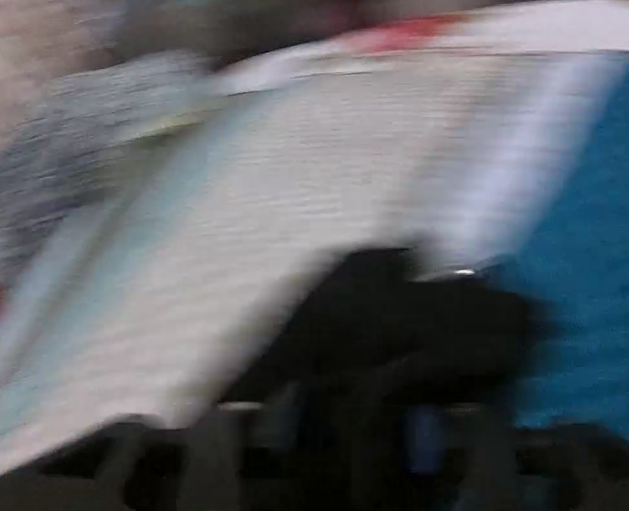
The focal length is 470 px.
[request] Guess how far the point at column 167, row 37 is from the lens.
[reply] I'd say 0.788 meters.
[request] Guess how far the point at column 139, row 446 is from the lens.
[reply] I'd say 0.075 meters.
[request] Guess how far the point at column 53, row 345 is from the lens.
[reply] I'd say 0.388 meters.
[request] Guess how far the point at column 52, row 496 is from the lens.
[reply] I'd say 0.056 meters.
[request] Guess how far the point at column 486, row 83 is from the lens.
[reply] I'd say 0.237 meters.
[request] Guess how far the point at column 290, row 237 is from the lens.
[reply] I'd say 0.248 meters.
